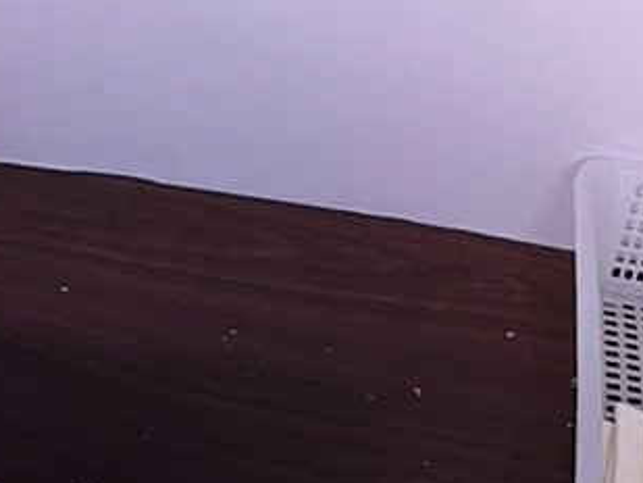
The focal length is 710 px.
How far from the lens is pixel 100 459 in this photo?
425 mm

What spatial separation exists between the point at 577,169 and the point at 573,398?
0.17m

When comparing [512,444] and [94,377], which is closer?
[512,444]

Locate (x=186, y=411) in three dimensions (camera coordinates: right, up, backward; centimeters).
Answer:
(-8.9, -11.2, -45.1)

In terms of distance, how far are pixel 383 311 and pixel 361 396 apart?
0.08 m

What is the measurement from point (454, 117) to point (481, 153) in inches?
1.41

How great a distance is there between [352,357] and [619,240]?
21.8 cm

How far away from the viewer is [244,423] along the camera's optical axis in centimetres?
44.5

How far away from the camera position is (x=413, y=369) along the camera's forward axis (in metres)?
0.48

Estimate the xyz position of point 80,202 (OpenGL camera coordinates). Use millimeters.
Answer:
(-213, 36, -600)

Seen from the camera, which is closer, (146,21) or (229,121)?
(146,21)

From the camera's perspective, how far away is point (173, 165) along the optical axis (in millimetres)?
604

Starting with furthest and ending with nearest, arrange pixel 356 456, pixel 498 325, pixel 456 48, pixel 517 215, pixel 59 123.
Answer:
pixel 59 123, pixel 517 215, pixel 498 325, pixel 456 48, pixel 356 456

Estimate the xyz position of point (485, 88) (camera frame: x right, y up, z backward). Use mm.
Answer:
(116, 108, -481)

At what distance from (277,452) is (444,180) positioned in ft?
0.81

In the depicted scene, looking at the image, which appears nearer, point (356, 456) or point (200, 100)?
point (356, 456)

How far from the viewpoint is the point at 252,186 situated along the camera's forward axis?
0.60 metres

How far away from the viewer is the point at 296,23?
0.48 metres

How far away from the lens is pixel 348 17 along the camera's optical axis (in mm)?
471

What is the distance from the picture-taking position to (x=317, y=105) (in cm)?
52.7

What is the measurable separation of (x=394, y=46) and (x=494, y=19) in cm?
7.3

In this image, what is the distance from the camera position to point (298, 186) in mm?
586

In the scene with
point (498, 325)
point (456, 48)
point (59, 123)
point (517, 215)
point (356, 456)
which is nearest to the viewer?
point (356, 456)
